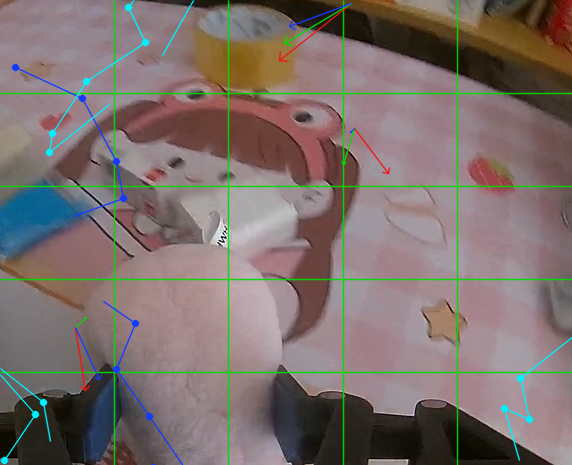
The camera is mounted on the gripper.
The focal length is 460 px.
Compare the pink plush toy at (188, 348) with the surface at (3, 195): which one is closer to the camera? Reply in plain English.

Comparing the pink plush toy at (188, 348) with the surface at (3, 195), the nearer to the camera is the pink plush toy at (188, 348).

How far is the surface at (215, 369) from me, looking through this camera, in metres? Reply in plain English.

The surface at (215, 369) is at a depth of 0.110 metres.

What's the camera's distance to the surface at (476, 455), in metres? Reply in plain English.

Seen from the camera, the surface at (476, 455) lies at a depth of 0.075 metres.

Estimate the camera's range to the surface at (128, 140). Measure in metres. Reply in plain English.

From the lens, the surface at (128, 140) is about 0.309 metres away.

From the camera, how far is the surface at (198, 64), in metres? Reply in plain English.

The estimated depth of the surface at (198, 64) from the camera is 0.371 metres.

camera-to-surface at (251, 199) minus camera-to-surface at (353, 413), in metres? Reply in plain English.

From the camera, the surface at (251, 199) is more distant than the surface at (353, 413) by 0.152 metres.

